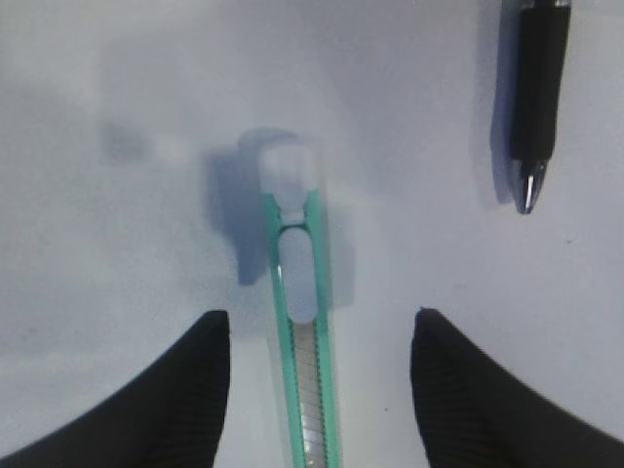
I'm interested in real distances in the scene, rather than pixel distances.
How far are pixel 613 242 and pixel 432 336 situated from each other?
86mm

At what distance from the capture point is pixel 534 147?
13.0cm

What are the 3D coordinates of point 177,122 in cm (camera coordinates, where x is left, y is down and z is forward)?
(3.6, -2.5, 12.7)

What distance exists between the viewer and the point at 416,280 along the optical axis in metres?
0.148

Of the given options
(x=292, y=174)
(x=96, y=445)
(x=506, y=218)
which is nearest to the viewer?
(x=96, y=445)

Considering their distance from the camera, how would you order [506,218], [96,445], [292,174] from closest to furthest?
[96,445]
[292,174]
[506,218]

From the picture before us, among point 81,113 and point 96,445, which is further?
point 81,113

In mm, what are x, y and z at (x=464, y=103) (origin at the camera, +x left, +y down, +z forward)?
(-42, -32, 133)

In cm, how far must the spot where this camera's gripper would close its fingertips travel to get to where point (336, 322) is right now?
3.0

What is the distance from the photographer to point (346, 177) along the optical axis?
0.447 ft

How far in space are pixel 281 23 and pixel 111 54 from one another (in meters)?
0.043

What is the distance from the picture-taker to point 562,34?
0.122 m

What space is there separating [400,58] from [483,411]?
8.9cm

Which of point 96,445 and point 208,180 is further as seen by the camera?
point 208,180

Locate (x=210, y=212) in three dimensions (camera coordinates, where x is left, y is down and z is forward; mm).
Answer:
(29, -2, 135)

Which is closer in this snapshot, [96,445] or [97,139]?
[96,445]

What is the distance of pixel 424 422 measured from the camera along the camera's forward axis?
10.9 centimetres

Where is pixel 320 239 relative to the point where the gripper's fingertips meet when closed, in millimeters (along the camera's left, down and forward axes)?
(0, -26, 14)

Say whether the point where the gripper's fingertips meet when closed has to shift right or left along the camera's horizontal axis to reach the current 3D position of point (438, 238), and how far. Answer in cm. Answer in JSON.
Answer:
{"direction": "right", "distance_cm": 3.6}

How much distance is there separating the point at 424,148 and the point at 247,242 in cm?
5.7

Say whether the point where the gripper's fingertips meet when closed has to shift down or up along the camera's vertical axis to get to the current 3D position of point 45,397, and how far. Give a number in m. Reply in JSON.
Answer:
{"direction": "down", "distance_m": 0.023}

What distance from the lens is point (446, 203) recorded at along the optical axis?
14.1 centimetres

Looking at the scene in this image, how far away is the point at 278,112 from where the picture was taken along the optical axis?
0.129 meters

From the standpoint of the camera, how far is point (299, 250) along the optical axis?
0.426 feet

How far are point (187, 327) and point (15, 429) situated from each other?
6.4cm

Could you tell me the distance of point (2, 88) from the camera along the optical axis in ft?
0.395
